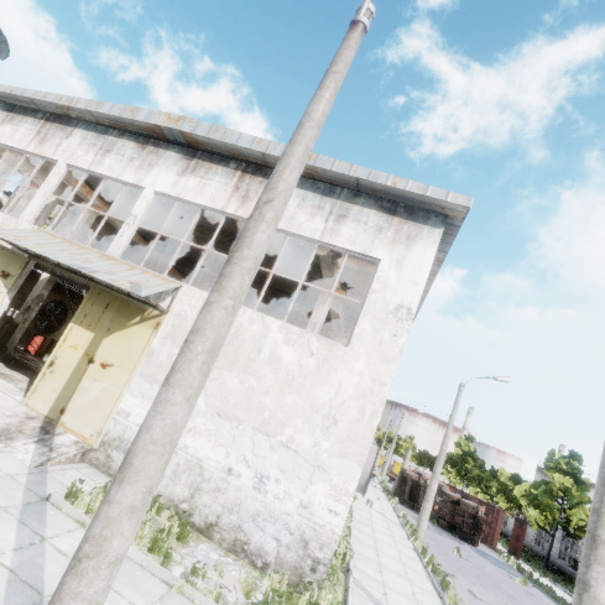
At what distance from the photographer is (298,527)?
9.33 m

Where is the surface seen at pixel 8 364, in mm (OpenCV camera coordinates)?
(-11799, 2448, 15156)

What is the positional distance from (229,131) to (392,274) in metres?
6.93

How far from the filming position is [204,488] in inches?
385

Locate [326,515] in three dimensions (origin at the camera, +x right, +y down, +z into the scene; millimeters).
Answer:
(485, 4748, 9338)

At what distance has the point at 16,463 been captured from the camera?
835cm

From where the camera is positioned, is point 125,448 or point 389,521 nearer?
point 125,448

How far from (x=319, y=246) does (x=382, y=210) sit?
218 cm

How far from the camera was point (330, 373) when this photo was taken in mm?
10290

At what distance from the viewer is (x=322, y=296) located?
610 inches

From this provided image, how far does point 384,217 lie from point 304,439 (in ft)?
21.1

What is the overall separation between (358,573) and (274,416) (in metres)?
5.98

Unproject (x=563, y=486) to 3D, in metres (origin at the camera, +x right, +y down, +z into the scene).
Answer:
(21.46, 15.10, 35.84)

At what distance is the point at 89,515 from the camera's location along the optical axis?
7.77 metres

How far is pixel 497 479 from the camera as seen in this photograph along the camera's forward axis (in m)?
51.1

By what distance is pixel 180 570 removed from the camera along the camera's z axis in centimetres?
745

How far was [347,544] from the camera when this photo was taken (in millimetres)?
13692

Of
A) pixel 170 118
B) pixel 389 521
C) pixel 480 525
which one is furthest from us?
pixel 480 525

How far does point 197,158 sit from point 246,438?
357 inches

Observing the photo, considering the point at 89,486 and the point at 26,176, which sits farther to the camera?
the point at 26,176

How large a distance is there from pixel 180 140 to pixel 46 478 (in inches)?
425

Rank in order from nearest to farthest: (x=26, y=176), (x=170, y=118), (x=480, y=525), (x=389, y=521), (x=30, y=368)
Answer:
(x=170, y=118), (x=30, y=368), (x=26, y=176), (x=389, y=521), (x=480, y=525)
